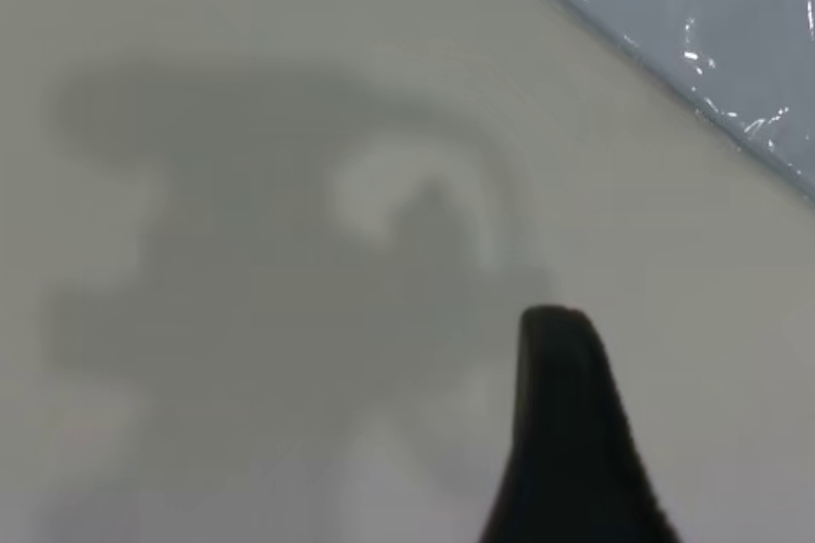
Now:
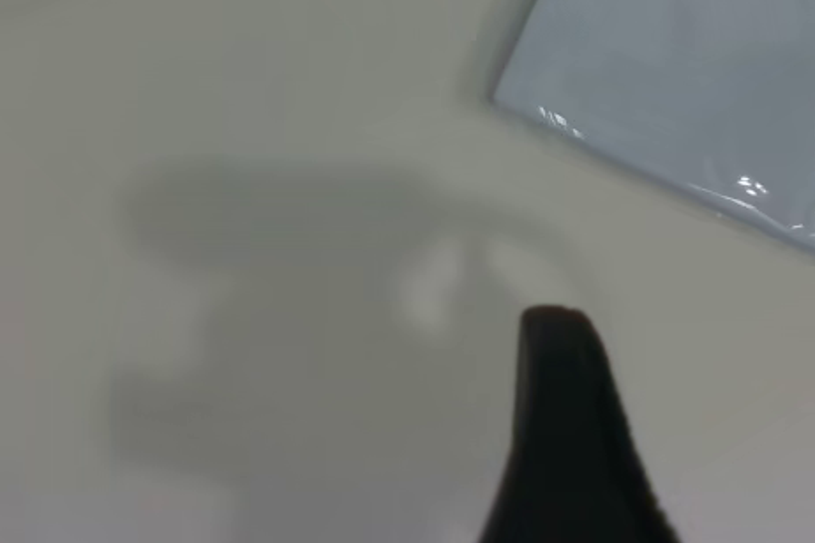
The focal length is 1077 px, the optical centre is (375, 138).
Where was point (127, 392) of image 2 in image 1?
[65, 223]
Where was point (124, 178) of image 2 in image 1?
[69, 7]
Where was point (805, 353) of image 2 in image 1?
[736, 224]
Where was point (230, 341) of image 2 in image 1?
[172, 179]
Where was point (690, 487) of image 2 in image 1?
[615, 345]
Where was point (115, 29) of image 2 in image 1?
out of view
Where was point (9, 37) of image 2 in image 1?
out of view
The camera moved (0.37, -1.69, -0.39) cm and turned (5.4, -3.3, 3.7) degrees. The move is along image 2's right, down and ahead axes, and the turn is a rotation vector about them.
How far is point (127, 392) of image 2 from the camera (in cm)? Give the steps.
Match in image 1: (65, 223)
Lens distortion: small
With the camera's turn undone = (65, 223) rotated by (-5.4, 3.3, -3.7) degrees = (137, 342)
Parallax in y = 342 - 392 = -50 px
Pixels from centre = 342 - 138 = 204 px
Depth = (focal length × move down - pixels from centre × move ahead) / parallax = (1077 × (-1.69) - 204 × (-0.39)) / (-50) = (-1820.13 - (-79.56)) / (-50) = -1740.57 / (-50) = 34.8 cm
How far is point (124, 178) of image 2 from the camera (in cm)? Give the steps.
Match in image 1: (69, 7)
Lens distortion: small
With the camera's turn undone = (69, 7) rotated by (-5.4, 3.3, -3.7) degrees = (132, 128)
Parallax in y = 128 - 178 = -50 px
Pixels from centre = 128 - 138 = -10 px
Depth = (focal length × move down - pixels from centre × move ahead) / parallax = (1077 × (-1.69) - (-10) × (-0.39)) / (-50) = (-1820.13 - 3.9) / (-50) = -1824.03 / (-50) = 36.5 cm
